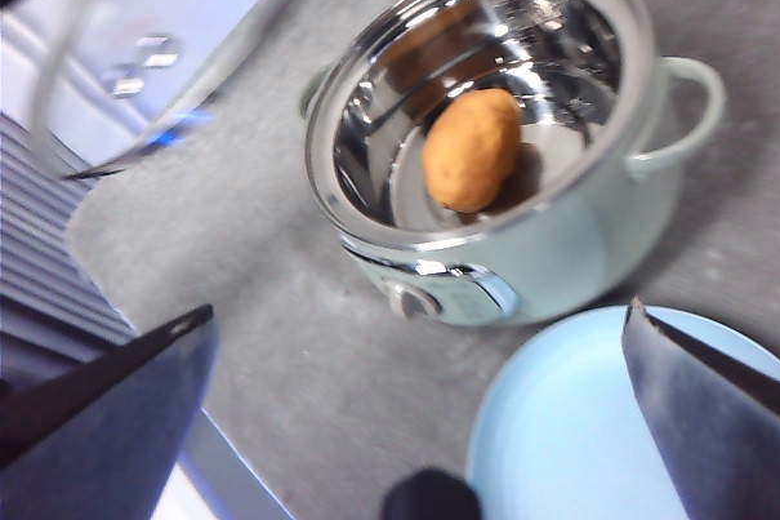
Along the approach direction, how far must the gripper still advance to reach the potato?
25.8 centimeters

